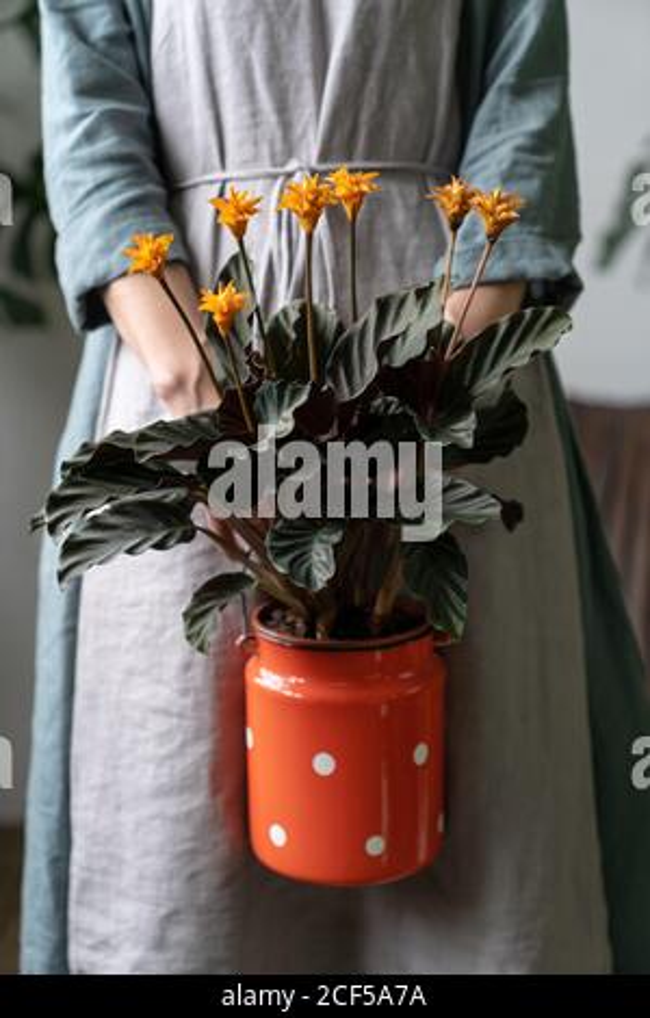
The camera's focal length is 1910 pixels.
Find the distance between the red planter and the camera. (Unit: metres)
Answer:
1.35 meters
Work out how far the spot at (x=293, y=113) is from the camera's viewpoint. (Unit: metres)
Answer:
1.46 meters
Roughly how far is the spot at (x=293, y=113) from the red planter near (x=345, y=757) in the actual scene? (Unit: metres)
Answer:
0.49 meters
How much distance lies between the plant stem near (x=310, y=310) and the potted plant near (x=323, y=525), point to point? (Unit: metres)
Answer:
0.14 meters
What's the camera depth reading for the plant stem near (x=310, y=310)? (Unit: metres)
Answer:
1.28 meters
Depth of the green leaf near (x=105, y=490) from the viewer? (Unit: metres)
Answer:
1.29 meters
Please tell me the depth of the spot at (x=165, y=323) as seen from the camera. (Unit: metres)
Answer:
1.43 meters
